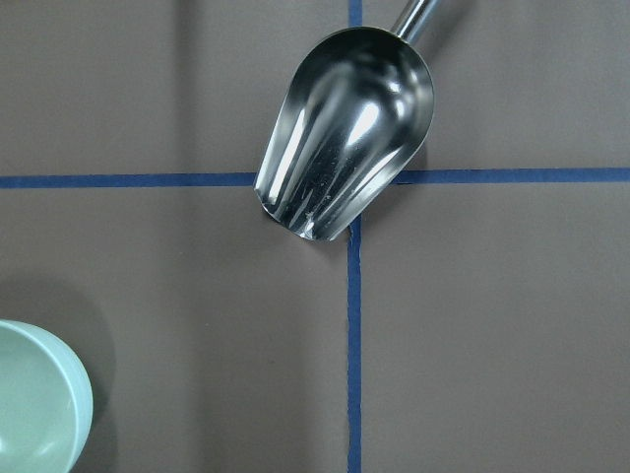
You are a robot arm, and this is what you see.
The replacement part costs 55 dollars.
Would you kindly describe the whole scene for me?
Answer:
A shiny metal scoop lies near the top of a grey surface marked with crossing blue lines. Part of a pale green, rounded item, which looks like a bowl or cup, is visible at the lower left. The rest of the surface is clear.
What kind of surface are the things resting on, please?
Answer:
They are on a flat grey surface with blue lines crossing it.
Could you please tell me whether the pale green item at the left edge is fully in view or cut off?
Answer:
It is cut off by the left edge of the photo.
How much distance separates the camera from the shiny metal scoop near column 345, row 128? Answer in mm.
Answer:
315
Checking: how far is the point at column 336, row 225 from my camera right now? Answer in mm.
Answer:
323
Please estimate how far the shiny metal scoop near column 345, row 128 lies from the point at column 336, row 225. Answer in mm.
Answer:
67
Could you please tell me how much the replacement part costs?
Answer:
55 dollars
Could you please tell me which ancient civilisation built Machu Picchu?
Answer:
The Inca
Estimate the camera's range to the point at column 463, row 129. Answer in mm.
Answer:
330
